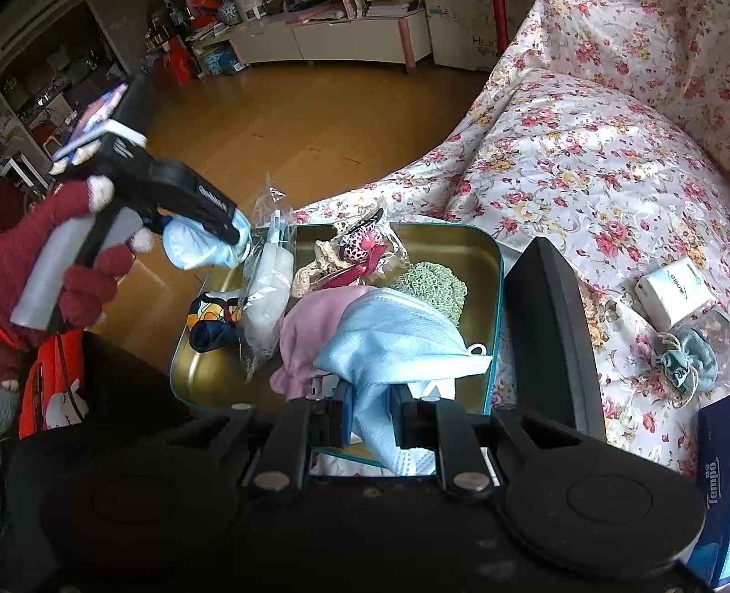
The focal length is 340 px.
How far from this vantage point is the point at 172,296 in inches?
37.06

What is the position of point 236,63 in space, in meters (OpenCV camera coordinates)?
(-1.020, -1.744, 1.900)

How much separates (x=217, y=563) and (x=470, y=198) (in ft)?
1.27

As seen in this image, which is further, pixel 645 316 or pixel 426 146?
pixel 426 146

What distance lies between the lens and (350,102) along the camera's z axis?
1276 mm

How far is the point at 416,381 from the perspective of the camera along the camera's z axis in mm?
127

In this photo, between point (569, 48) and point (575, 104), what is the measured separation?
19.0 cm

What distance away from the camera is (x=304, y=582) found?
0.03 metres

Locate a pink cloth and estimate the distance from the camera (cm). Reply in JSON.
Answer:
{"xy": [310, 319], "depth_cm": 25.6}

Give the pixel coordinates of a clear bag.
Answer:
(269, 297)

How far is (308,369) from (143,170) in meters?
0.19

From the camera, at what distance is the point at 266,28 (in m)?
1.49

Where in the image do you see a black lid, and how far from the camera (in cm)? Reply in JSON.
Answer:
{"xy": [548, 333], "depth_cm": 20.3}

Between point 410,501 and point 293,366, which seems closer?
point 410,501

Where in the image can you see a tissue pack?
(716,479)

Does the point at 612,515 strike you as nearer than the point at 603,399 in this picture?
Yes

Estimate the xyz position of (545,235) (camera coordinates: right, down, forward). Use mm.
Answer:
(169, -65, 303)

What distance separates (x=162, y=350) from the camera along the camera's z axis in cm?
84.9

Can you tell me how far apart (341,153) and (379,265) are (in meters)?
0.92

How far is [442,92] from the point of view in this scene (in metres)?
1.20

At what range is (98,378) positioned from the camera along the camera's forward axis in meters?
0.46

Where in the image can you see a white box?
(675, 292)

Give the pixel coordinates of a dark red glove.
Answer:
[18,255]
